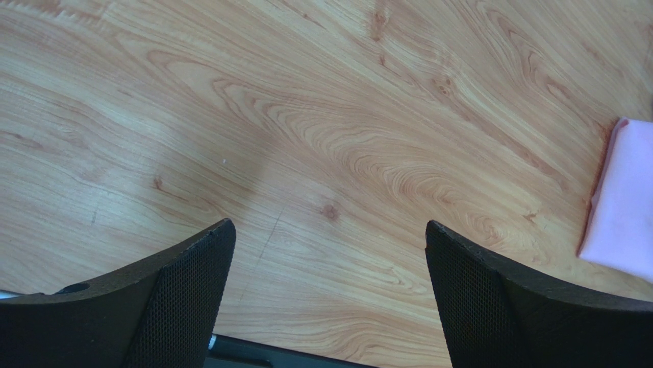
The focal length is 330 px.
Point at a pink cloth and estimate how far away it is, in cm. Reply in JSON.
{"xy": [618, 243], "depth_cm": 44.4}
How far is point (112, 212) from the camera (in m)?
0.212
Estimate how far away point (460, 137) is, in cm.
33.7
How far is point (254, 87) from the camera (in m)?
0.247
